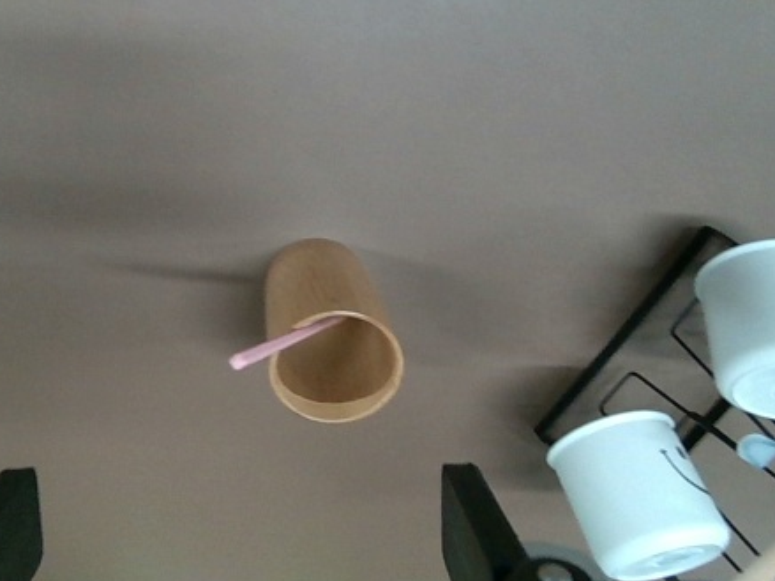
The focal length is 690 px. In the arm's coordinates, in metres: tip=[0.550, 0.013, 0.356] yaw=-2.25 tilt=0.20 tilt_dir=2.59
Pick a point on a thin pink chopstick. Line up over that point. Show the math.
Thin pink chopstick: pixel (285, 341)
Going straight down, the gripper lands at: (255, 157)
Gap right in the picture: about 0.016 m
Gap up in the picture: about -0.081 m
Picture right, in the arm's axes = (cos(yaw), sin(yaw)) = (cos(-2.25), sin(-2.25)) = (-0.628, -0.778)
Picture up, in the arm's axes = (-sin(yaw), cos(yaw)) = (0.778, -0.628)
Move = gap right * picture right + gap up * picture up = 0.016 * (-0.628, -0.778) + (-0.081) * (0.778, -0.628) = (-0.073, 0.038) m
Goal = tip + move = (0.550, 0.013) + (-0.073, 0.038) = (0.477, 0.051) m
Length of the move = sqrt((-0.073)^2 + 0.038^2) = 0.082 m
Lined up to begin with (within 0.02 m)? 0.082 >= 0.02, so no
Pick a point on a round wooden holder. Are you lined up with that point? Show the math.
Round wooden holder: pixel (331, 355)
Going straight down, the gripper lands at: (255, 157)
Gap right in the picture: about 0.051 m
Gap up in the picture: about -0.135 m
Picture right, in the arm's axes = (cos(yaw), sin(yaw)) = (cos(-2.25), sin(-2.25)) = (-0.628, -0.778)
Picture up, in the arm's axes = (-sin(yaw), cos(yaw)) = (0.778, -0.628)
Move = gap right * picture right + gap up * picture up = 0.051 * (-0.628, -0.778) + (-0.135) * (0.778, -0.628) = (-0.137, 0.045) m
Goal = tip + move = (0.550, 0.013) + (-0.137, 0.045) = (0.413, 0.058) m
Length of the move = sqrt((-0.137)^2 + 0.045^2) = 0.144 m
Lined up (within 0.02 m)? 0.144 >= 0.02, so no
